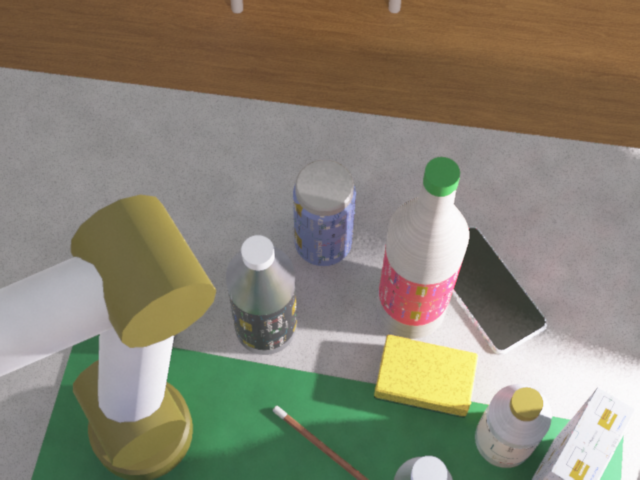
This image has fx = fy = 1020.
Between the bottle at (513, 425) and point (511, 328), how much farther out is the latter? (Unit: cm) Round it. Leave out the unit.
15
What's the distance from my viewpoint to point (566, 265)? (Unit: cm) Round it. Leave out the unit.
116
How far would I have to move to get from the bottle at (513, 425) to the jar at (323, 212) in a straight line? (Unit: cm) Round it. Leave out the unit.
28
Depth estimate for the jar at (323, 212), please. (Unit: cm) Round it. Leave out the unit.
104
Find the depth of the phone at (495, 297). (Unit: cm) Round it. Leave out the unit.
113
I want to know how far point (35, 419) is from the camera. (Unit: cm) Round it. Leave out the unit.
107
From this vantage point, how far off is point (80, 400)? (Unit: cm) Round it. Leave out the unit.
97
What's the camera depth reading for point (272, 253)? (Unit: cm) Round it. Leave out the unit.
95
